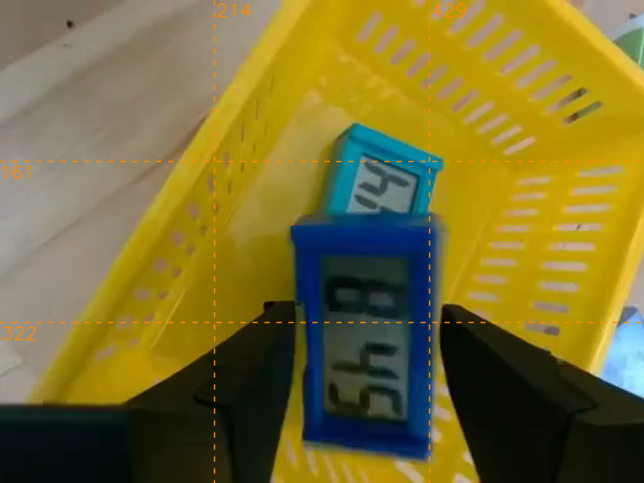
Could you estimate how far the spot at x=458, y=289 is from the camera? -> The spot at x=458, y=289 sits about 6.5 inches away.
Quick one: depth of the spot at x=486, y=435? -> Looks like 3.1 inches.
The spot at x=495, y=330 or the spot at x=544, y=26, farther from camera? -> The spot at x=544, y=26 is the farther one.
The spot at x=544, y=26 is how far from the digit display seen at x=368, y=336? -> My estimate is 3.8 inches.
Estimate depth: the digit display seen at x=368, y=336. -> 4.2 inches, roughly.
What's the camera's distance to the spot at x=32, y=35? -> The spot at x=32, y=35 sits about 5.0 inches away.
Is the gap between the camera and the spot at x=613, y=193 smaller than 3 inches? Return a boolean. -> false
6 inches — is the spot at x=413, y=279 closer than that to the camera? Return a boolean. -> true
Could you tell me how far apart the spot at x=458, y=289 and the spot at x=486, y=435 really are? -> That's roughly 3.5 inches.
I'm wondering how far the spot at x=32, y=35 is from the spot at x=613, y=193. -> Approximately 7.1 inches.
